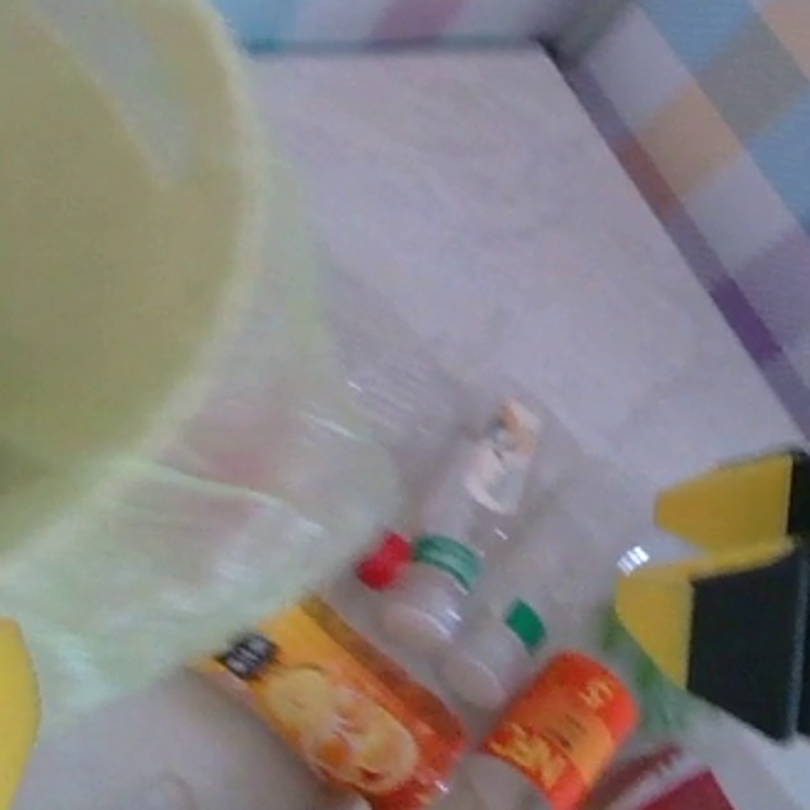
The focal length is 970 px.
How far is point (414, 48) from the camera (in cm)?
85.8
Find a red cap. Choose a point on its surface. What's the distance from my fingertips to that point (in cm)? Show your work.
Where the fingertips would meet: at (516, 667), depth ≈ 9.3 cm
Red cap: at (382, 567), depth ≈ 50.2 cm
Forward = object depth − fingertip depth = 50.2 − 9.3 = 40.9 cm
Right of the fingertips ≈ -6.6 cm
Down from the fingertips ≈ 10.3 cm
Straight-line distance = √(forward² + right² + down²) = √(40.9² + (-6.6)² + 10.3²) = 42.7 cm
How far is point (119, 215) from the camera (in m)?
0.302
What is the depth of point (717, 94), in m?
0.914
